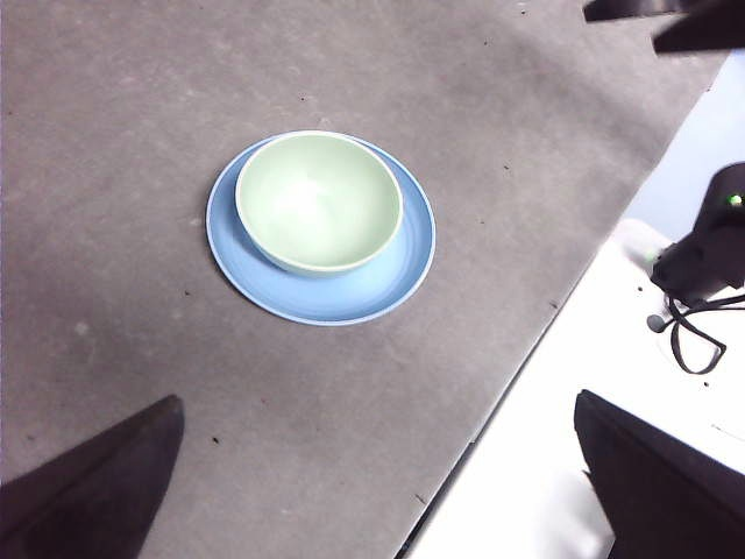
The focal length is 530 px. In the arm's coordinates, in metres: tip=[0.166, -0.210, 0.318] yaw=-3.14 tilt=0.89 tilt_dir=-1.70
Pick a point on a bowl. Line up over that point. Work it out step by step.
Bowl: pixel (319, 200)
Where the gripper would land: (318, 528)
Error right in the image ≈ -0.017 m
Error up in the image ≈ 0.274 m
Image right, in the arm's axes = (cos(yaw), sin(yaw)) = (cos(-3.14), sin(-3.14)) = (-1.000, -0.002)
Image up, in the arm's axes = (-sin(yaw), cos(yaw)) = (0.002, -1.000)
Move = error right · image right + error up · image up = -0.017 · (-1.000, -0.002) + 0.274 · (0.002, -1.000) = (0.018, -0.274) m
Target = tip + move = (0.166, -0.210) + (0.018, -0.274) = (0.184, -0.484) m
Length of the move = √(0.018² + (-0.274)²) = 0.275 m
Lined up already (within 0.02 m)? 0.275 ≥ 0.02, so no
